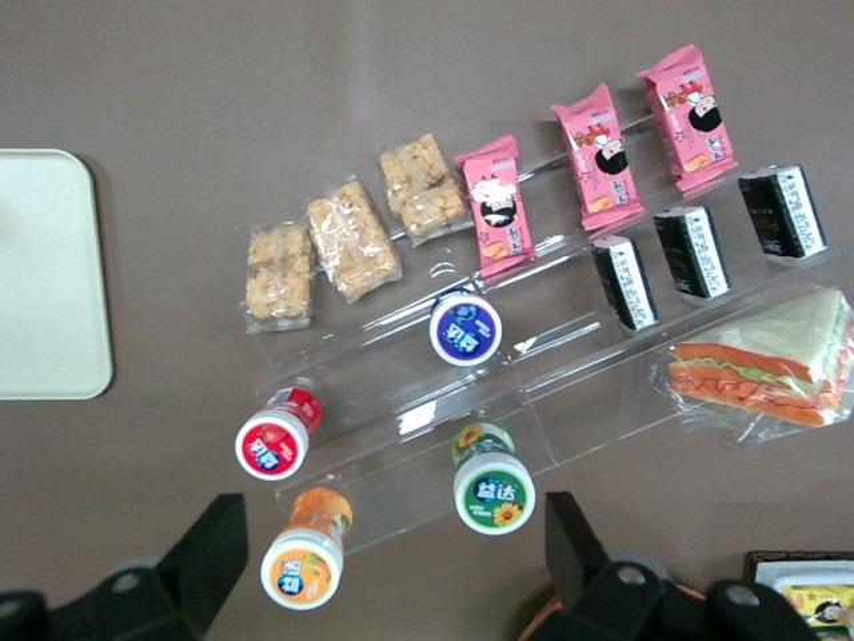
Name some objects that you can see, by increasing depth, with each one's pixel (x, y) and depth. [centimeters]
- wrapped sandwich: [791, 361], 32.4 cm
- orange bottle: [302, 569], 35.6 cm
- pink snack package: [681, 95], 47.1 cm
- pink snack package: [593, 135], 47.2 cm
- pink snack package: [490, 171], 47.6 cm
- white tray: [55, 333], 56.1 cm
- clear acrylic display stand: [567, 381], 57.7 cm

